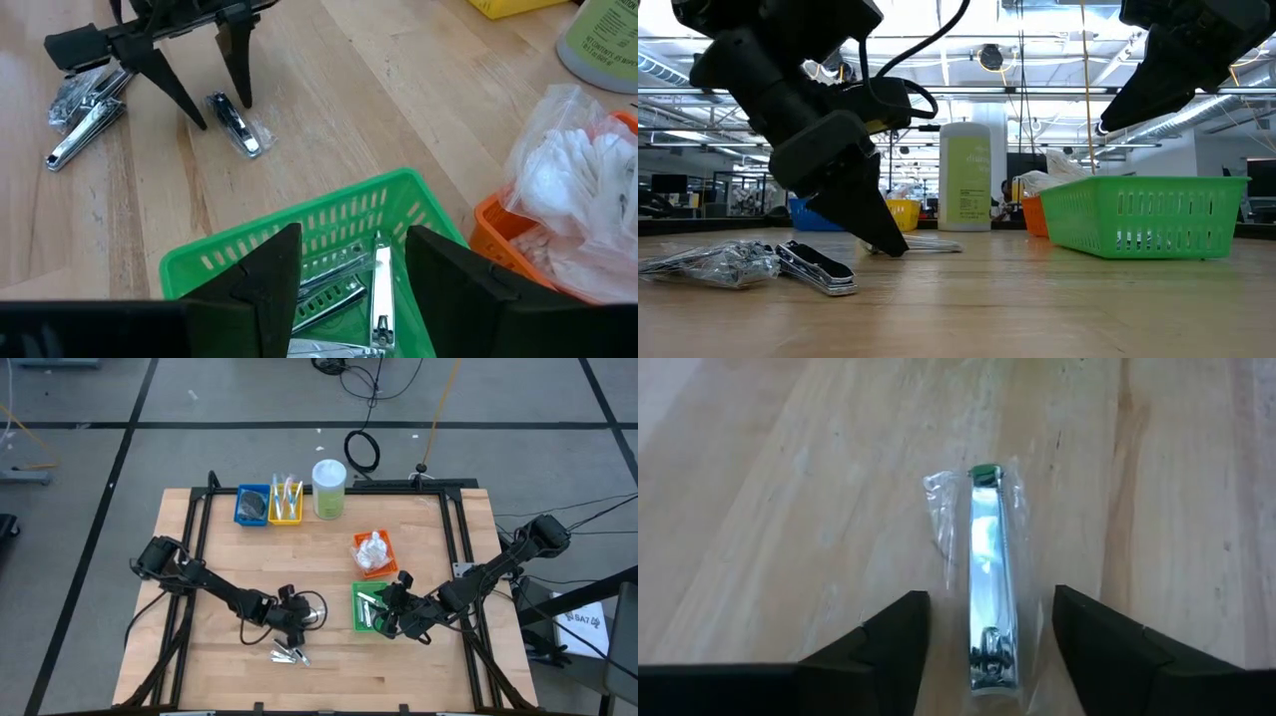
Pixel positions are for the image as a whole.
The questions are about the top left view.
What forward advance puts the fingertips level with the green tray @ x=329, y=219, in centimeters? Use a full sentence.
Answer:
Looking down the gripper's axis, the fingertips are behind the green tray @ x=329, y=219 by 7.3 cm.
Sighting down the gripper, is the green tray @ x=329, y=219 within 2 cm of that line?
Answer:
no
